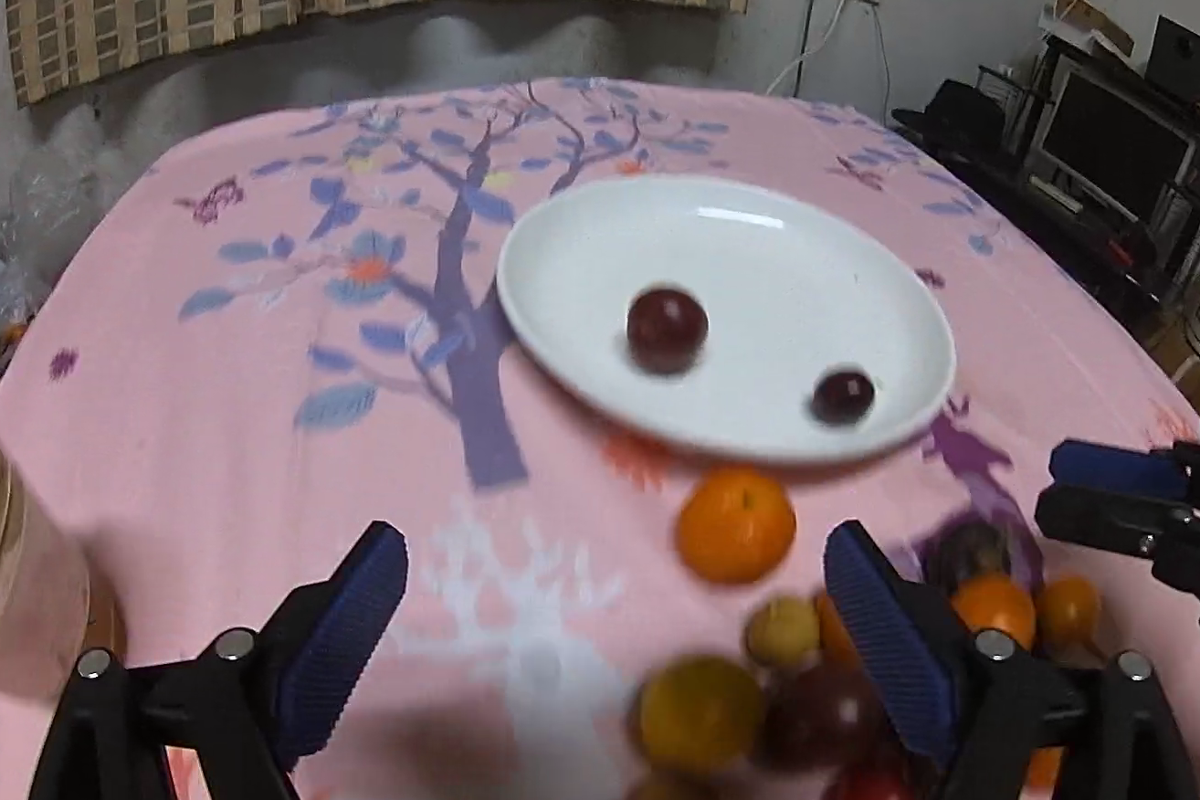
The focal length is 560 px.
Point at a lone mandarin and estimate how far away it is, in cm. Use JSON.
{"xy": [735, 525], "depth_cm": 18.8}
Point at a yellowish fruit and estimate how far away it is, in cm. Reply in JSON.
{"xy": [700, 708], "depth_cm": 13.8}
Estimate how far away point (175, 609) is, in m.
0.153
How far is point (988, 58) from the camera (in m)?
1.111
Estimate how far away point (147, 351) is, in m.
0.240
